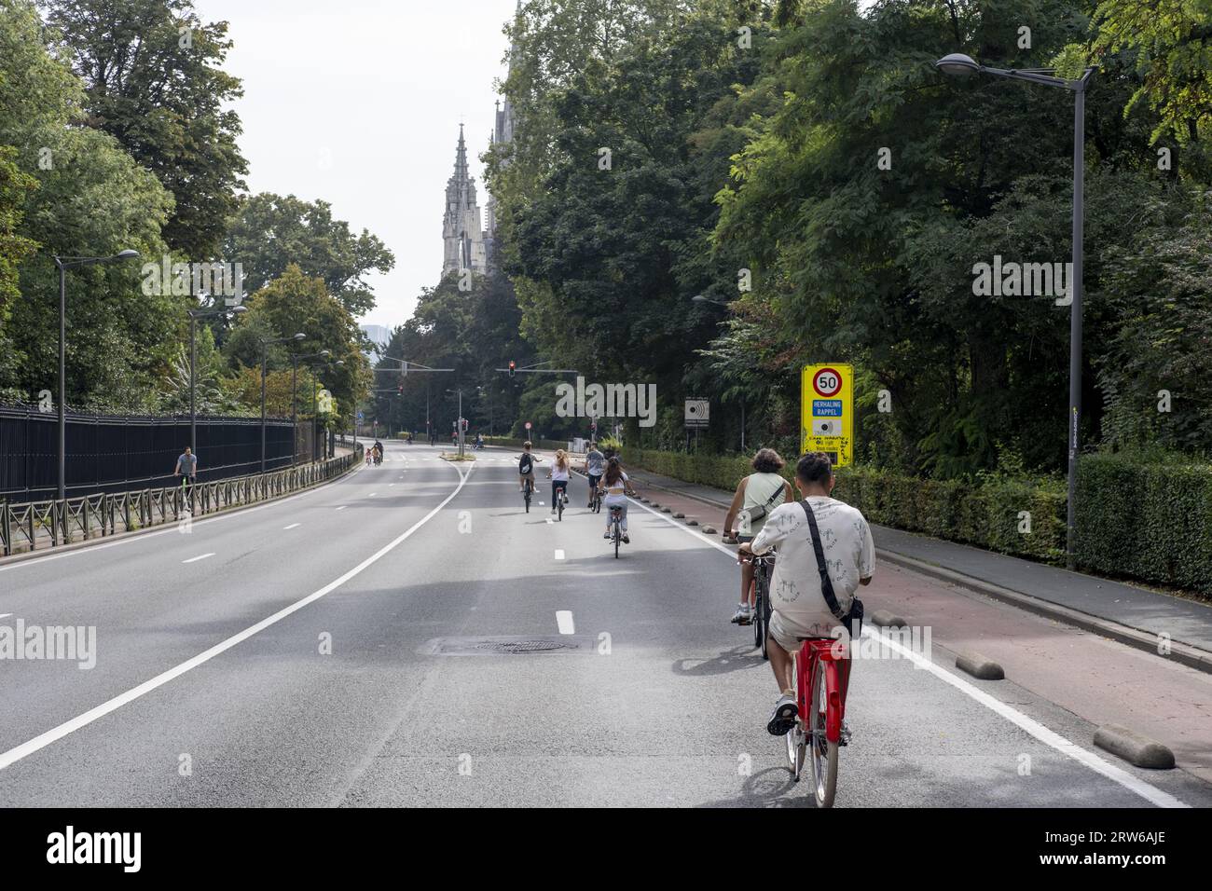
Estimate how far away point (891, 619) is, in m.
13.391
